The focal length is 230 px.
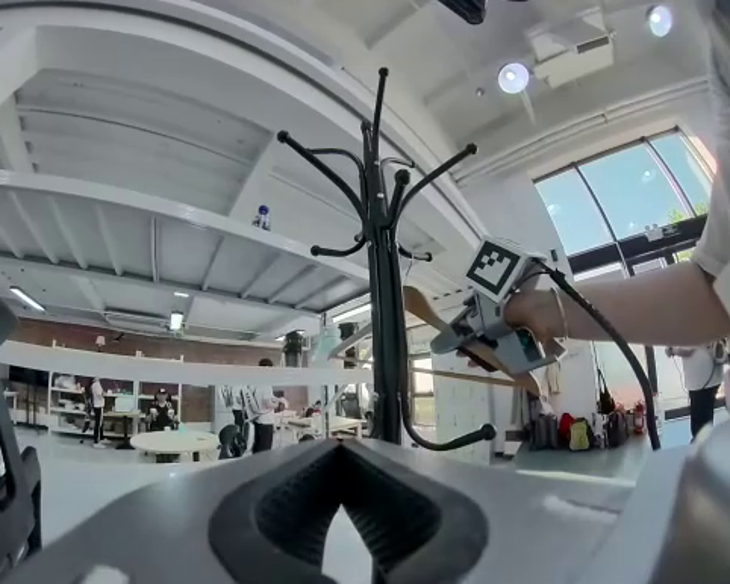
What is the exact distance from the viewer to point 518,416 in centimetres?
272.6

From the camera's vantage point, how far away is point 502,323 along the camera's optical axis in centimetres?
24.4

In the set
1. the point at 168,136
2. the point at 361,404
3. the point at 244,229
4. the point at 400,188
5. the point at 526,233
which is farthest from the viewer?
the point at 361,404

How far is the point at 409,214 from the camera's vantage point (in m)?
1.75

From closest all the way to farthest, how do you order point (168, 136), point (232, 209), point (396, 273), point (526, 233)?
point (396, 273), point (168, 136), point (232, 209), point (526, 233)

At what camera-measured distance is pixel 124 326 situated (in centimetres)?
275.0

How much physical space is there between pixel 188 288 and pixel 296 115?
3.242 ft

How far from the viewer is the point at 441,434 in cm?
327.3

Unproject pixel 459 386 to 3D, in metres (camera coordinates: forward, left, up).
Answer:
(3.338, -1.531, -1.457)

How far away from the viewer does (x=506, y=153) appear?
3.34m

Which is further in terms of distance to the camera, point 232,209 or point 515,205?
point 515,205

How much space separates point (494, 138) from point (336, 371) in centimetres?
513.2

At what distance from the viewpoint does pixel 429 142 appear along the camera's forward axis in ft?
11.59

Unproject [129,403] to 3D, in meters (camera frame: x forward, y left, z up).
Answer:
(2.253, 3.757, -1.690)

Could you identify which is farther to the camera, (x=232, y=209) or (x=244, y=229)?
(x=232, y=209)

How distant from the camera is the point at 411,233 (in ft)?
8.07

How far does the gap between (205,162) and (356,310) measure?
272.8 centimetres

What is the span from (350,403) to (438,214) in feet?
15.24

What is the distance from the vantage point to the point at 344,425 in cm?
303.7

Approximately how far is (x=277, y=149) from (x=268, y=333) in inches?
148.46

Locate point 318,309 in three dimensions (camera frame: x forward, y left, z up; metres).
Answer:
(1.385, 0.284, -0.105)

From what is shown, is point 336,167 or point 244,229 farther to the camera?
point 336,167

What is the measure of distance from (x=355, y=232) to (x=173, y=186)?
5.569 feet
